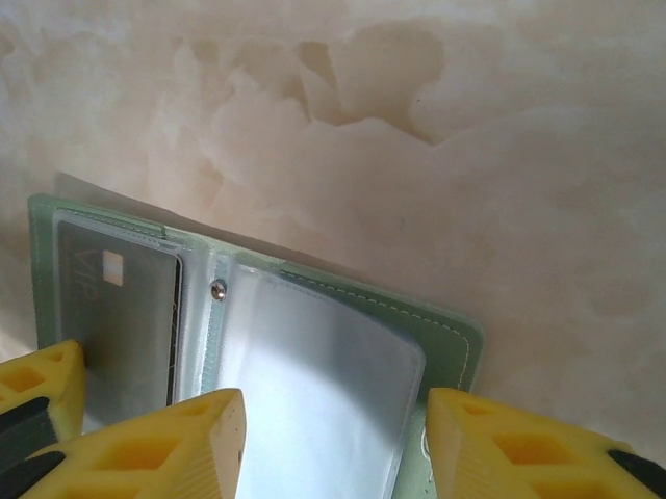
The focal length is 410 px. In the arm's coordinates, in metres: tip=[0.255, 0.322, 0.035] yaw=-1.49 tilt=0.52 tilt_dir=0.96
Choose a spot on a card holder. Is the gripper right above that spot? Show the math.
Card holder: pixel (236, 288)
Spot straight below the gripper: (363, 376)
Gap right in the picture ≈ -0.039 m
Gap up in the picture ≈ 0.021 m
Picture right, in the arm's axes = (cos(yaw), sin(yaw)) = (cos(-1.49), sin(-1.49)) = (0.081, -0.997)
Picture up, in the arm's axes = (-sin(yaw), cos(yaw)) = (0.997, 0.081)
Move = gap right × picture right + gap up × picture up = -0.039 × (0.081, -0.997) + 0.021 × (0.997, 0.081) = (0.018, 0.041) m
New position = tip + move = (0.255, 0.322) + (0.018, 0.041) = (0.273, 0.363) m
Distance to move = √(0.018² + 0.041²) = 0.045 m
Lined up (within 0.02 m)? 0.045 ≥ 0.02, so no
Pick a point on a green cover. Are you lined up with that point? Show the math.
Green cover: pixel (450, 338)
Spot straight below the gripper: (363, 376)
Gap right in the picture ≈ 0.022 m
Gap up in the picture ≈ 0.012 m
Picture right, in the arm's axes = (cos(yaw), sin(yaw)) = (cos(-1.49), sin(-1.49)) = (0.081, -0.997)
Picture up, in the arm's axes = (-sin(yaw), cos(yaw)) = (0.997, 0.081)
Move = gap right × picture right + gap up × picture up = 0.022 × (0.081, -0.997) + 0.012 × (0.997, 0.081) = (0.014, -0.021) m
New position = tip + move = (0.255, 0.322) + (0.014, -0.021) = (0.269, 0.301) m
Distance to move = √(0.014² + (-0.021)²) = 0.025 m
Lined up (within 0.02 m)? 0.025 ≥ 0.02, so no
